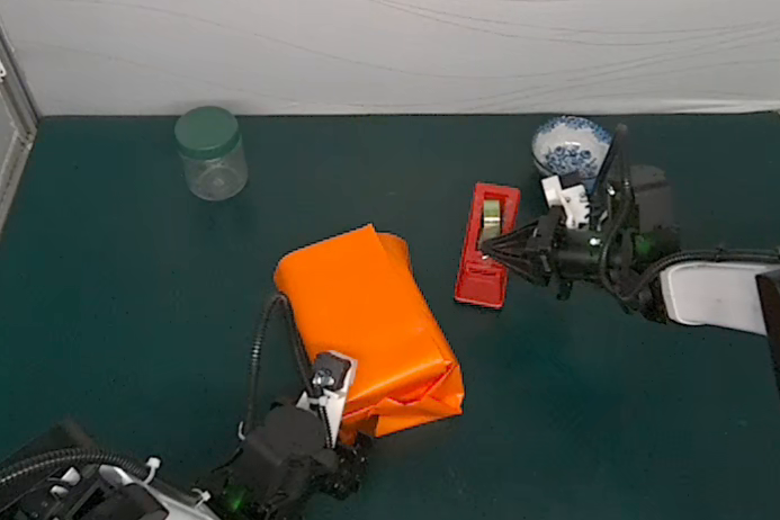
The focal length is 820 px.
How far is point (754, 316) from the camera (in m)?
0.603
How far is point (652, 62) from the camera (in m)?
1.223
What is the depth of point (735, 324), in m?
0.671
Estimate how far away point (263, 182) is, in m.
1.153
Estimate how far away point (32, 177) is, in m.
1.191
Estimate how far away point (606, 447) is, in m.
0.918
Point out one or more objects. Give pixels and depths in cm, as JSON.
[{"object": "green lid glass jar", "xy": [209, 139], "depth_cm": 107.7}]
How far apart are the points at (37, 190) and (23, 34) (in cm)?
22.2
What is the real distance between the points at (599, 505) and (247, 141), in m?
0.634
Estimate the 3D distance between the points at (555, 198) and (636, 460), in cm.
30.4
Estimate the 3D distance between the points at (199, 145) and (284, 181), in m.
0.135
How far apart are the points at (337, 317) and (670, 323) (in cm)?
37.0
